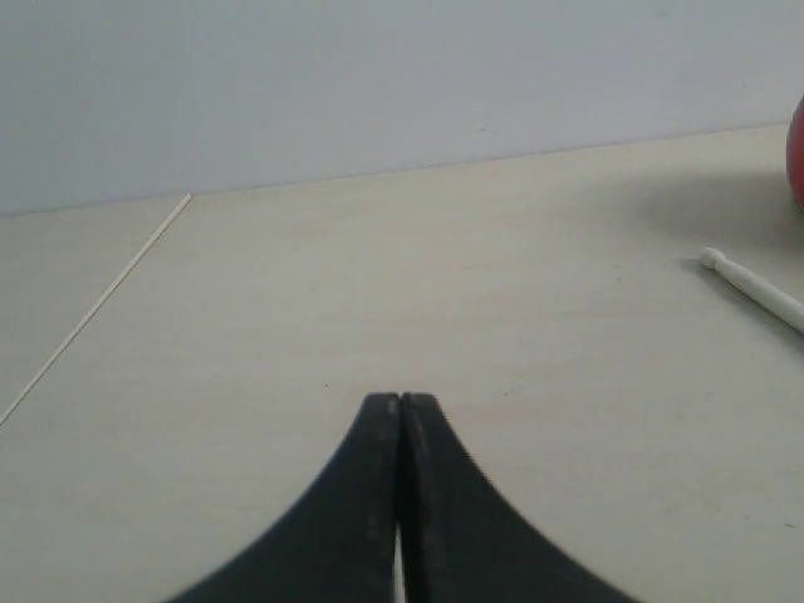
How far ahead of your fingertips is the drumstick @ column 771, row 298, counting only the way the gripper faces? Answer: 27.4 cm.
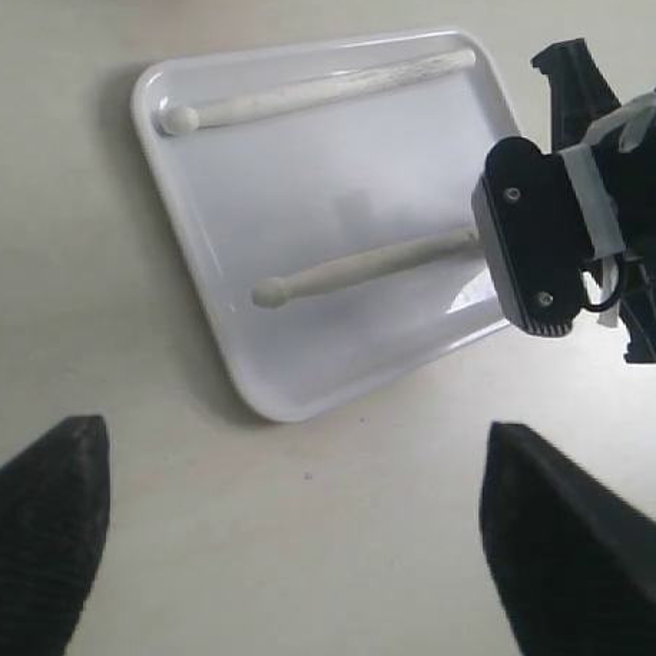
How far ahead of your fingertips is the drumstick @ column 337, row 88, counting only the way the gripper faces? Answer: 32.8 cm.
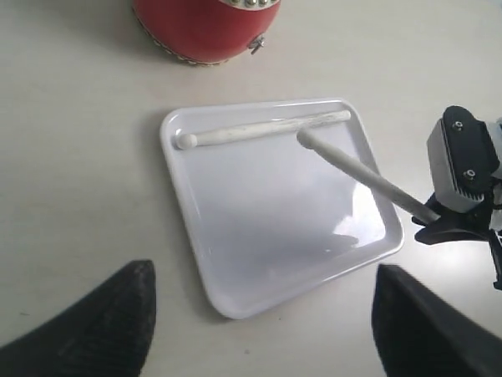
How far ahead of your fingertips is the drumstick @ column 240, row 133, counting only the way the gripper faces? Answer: 29.9 cm.
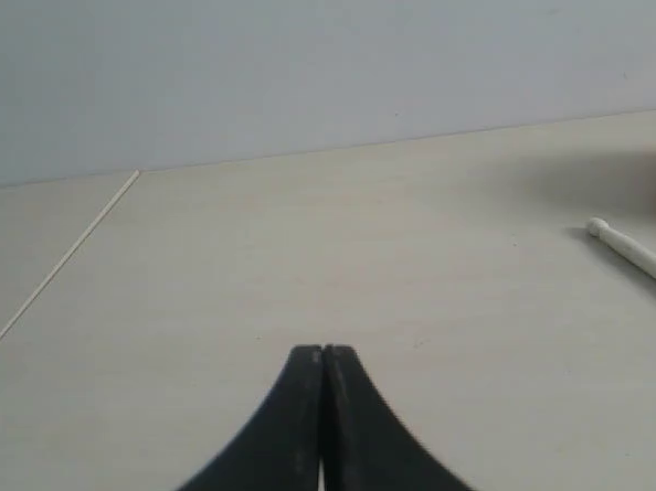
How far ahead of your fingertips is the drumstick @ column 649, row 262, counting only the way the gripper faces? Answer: 27.4 cm.
